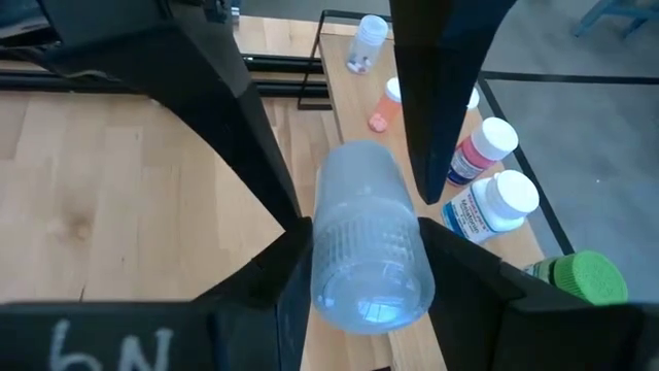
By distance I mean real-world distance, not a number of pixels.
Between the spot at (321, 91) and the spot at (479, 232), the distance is 14.3 inches.
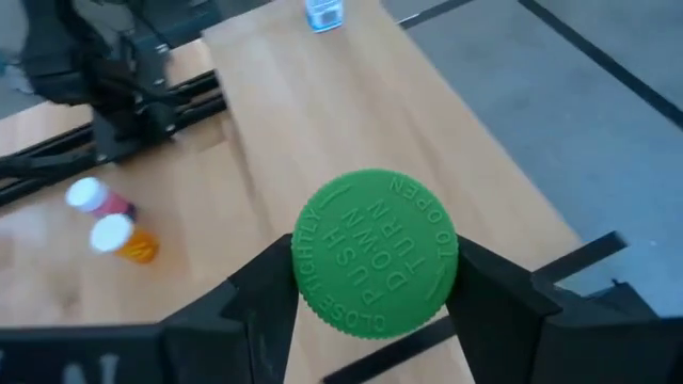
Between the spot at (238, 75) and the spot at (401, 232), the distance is 12.7 inches.
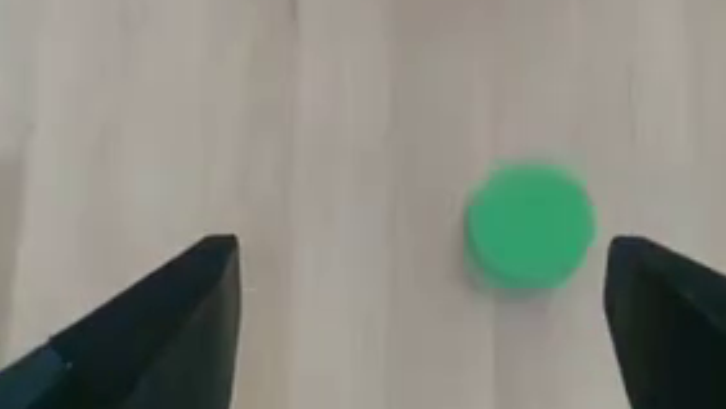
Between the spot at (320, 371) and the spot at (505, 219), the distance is 5.4 inches.
